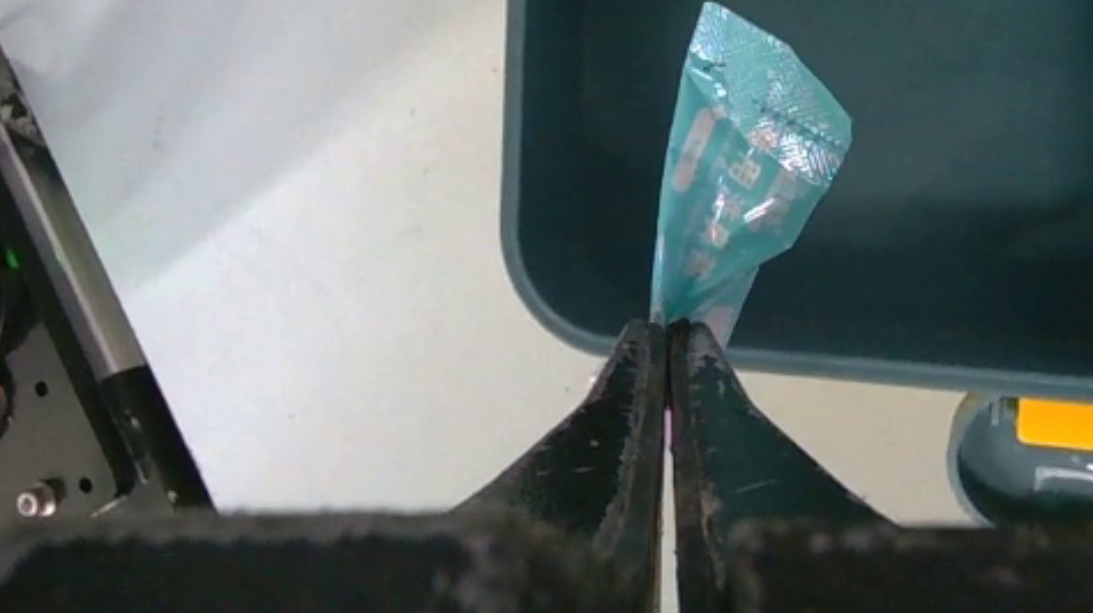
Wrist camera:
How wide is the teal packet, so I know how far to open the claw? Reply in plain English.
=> The true width of the teal packet is 21 mm.
